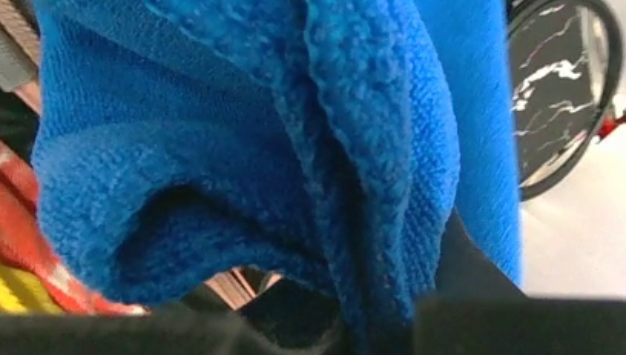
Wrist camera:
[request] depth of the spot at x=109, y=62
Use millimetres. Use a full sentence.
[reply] From where the picture was taken, the spot at x=109, y=62 is about 98 millimetres away.
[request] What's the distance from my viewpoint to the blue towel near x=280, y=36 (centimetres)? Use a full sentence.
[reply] The z-distance from the camera to the blue towel near x=280, y=36 is 8.1 centimetres.
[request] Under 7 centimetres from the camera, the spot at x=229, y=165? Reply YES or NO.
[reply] NO
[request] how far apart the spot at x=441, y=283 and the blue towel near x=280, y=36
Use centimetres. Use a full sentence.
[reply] From the spot at x=441, y=283 to the blue towel near x=280, y=36 it is 3.8 centimetres.
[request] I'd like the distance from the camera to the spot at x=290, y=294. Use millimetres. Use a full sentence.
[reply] From the viewpoint of this photo, the spot at x=290, y=294 is 86 millimetres away.
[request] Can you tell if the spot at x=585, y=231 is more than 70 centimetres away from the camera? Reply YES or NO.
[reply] NO
